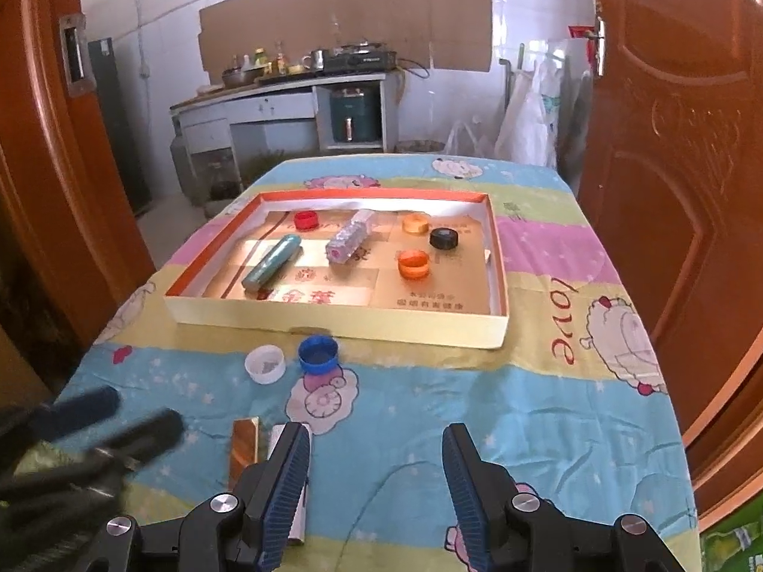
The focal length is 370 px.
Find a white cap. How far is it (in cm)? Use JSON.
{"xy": [267, 362], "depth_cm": 26.9}
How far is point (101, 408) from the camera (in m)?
0.161
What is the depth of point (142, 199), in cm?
233.6
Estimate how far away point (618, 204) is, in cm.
73.0
